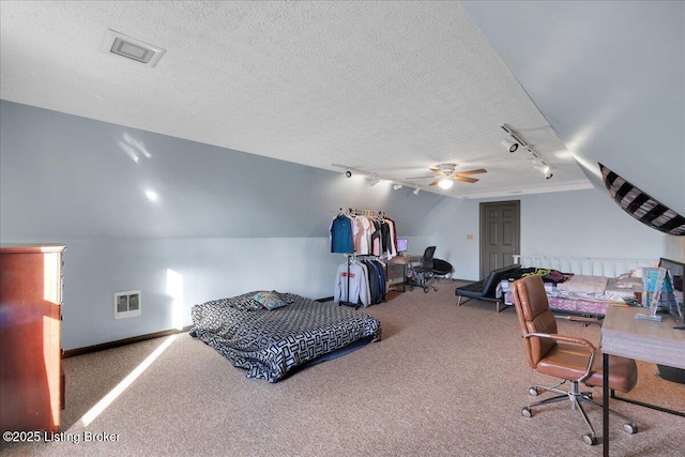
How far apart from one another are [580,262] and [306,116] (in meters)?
6.82

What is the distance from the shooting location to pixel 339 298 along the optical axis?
227 inches

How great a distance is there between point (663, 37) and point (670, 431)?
2640 mm

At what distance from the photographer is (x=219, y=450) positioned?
1957mm

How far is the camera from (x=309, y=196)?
5.05 meters

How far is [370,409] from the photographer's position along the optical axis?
2.40 metres

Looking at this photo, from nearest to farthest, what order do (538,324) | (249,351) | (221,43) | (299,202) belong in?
(221,43) → (538,324) → (249,351) → (299,202)

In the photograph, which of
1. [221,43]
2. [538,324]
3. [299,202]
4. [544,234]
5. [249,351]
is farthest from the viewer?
[544,234]

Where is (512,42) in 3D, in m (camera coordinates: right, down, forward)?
(0.71, -0.77, 1.29)

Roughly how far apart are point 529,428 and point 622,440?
54 cm

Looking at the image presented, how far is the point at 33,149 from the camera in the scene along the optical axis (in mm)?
2674

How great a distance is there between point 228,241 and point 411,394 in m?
3.32

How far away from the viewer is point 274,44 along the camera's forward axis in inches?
66.7

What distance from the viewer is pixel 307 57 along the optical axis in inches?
71.7

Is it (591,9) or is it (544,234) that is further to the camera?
(544,234)

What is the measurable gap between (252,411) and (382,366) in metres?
1.35

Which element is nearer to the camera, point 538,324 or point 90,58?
point 90,58

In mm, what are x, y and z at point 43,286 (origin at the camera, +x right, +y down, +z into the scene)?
(-1946, 376, 2016)

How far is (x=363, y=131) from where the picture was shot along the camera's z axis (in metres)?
3.08

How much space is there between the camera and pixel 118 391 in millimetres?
2662

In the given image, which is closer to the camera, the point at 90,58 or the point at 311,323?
the point at 90,58

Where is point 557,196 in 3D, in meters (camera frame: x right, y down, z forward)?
(4.76, -0.71, 6.87)

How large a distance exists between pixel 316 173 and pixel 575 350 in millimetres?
3676
